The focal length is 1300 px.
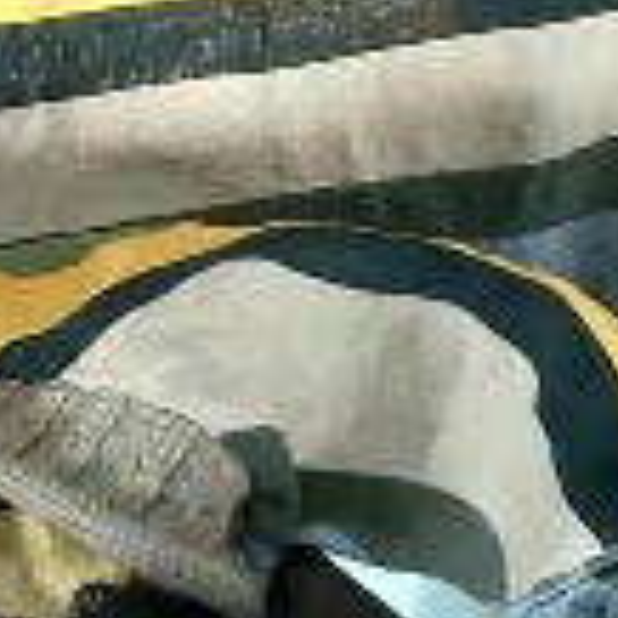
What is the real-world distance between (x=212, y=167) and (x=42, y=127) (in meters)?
0.031

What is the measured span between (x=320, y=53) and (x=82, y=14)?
41 millimetres

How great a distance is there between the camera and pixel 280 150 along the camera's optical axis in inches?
9.03

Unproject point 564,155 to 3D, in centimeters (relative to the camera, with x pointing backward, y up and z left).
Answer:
(-22.8, 2.6, -4.3)

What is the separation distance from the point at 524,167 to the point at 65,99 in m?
0.080

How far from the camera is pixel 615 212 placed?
233 millimetres

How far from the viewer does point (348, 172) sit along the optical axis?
0.230m

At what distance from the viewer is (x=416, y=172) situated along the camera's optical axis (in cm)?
22.9

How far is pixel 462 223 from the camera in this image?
23.4 centimetres

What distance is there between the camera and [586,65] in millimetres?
218

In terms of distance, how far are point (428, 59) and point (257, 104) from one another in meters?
0.030

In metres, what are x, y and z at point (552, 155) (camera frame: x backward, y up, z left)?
(-0.228, 0.026, -0.041)

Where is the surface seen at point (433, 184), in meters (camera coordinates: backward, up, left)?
(-0.231, 0.022, -0.022)

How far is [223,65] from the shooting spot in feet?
0.733

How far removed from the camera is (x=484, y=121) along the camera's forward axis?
0.737 feet

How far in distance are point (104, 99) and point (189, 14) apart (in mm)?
21

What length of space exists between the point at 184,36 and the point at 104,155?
1.00 inches

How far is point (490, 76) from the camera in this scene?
221mm
